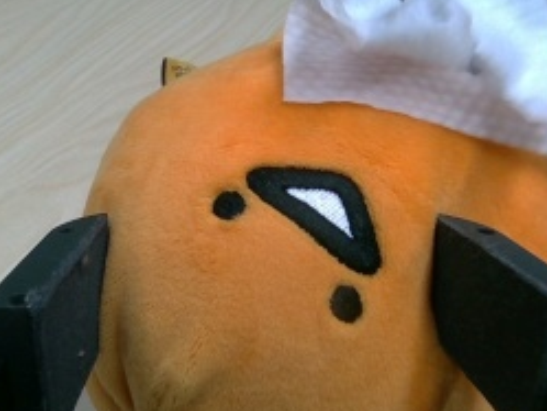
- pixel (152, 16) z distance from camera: 358 millimetres.
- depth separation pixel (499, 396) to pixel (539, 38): 42 millimetres.
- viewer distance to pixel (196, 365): 73 millimetres.
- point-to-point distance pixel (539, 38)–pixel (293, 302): 88 millimetres.
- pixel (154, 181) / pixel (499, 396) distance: 65 millimetres.
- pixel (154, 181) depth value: 84 millimetres.
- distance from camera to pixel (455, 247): 85 millimetres.
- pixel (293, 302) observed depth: 79 millimetres.
